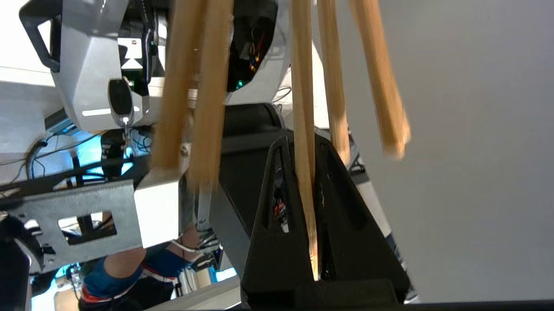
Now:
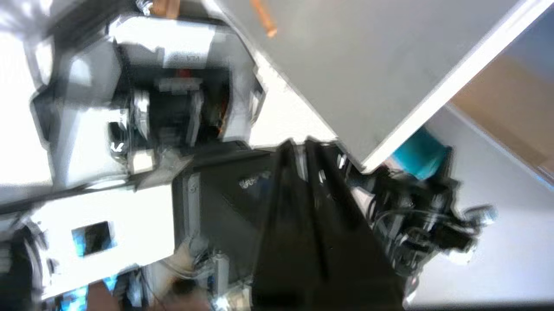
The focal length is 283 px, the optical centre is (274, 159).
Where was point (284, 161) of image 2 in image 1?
on the gripper
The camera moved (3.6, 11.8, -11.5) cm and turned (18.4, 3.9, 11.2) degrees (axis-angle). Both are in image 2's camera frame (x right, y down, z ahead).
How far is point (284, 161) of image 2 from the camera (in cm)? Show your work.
Match in image 1: it moves with the camera, so can't triangulate
Depth ≈ 11.2 cm
